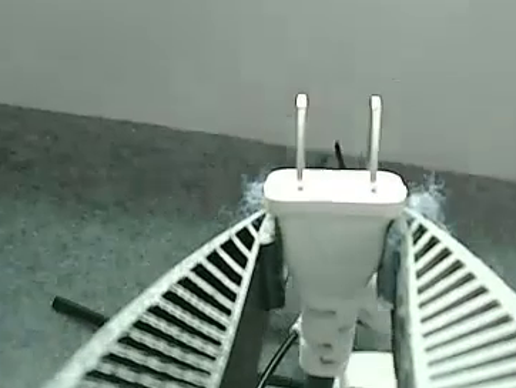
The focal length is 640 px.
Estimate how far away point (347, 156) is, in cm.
50.7
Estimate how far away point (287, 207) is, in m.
0.123
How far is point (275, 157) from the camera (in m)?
0.458
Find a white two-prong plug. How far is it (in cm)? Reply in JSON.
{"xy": [334, 214], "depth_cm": 12.3}
